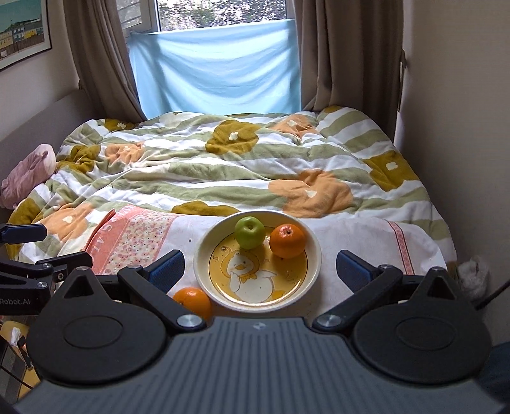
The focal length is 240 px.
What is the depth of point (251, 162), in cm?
91.5
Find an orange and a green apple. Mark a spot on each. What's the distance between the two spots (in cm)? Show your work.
Orange: at (287, 240), depth ≈ 35.7 cm
Green apple: at (248, 231), depth ≈ 37.3 cm
Difference across the image ≈ 6.1 cm
Depth difference = 37.3 - 35.7 = 1.6 cm
Distance = √(difference across the image² + depth difference²) = √(6.1² + 1.6²) = 6.3 cm
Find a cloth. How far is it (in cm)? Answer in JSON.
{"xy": [349, 40], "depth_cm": 95.5}
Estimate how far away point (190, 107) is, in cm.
153.4
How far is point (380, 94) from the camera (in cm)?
117.5
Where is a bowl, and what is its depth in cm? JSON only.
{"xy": [218, 233], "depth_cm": 41.1}
